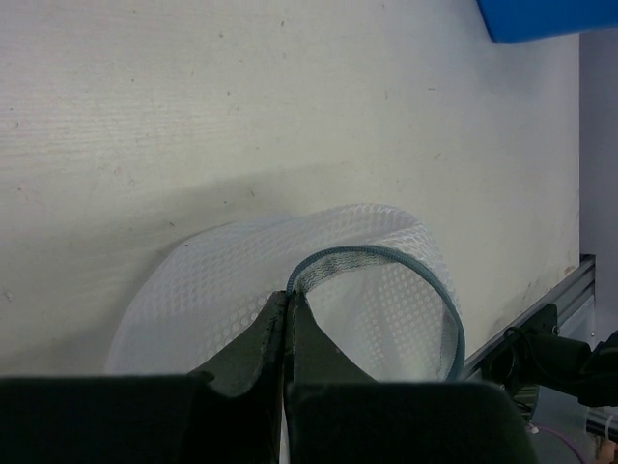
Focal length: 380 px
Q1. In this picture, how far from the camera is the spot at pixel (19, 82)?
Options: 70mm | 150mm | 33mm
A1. 150mm

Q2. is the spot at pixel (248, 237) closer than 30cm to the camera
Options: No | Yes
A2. Yes

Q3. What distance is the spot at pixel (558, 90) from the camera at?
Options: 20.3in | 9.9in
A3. 20.3in

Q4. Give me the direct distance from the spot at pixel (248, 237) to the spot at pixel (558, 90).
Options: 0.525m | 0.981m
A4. 0.525m

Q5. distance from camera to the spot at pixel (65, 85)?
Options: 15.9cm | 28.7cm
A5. 15.9cm

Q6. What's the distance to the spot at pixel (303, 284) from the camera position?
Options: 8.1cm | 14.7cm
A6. 14.7cm

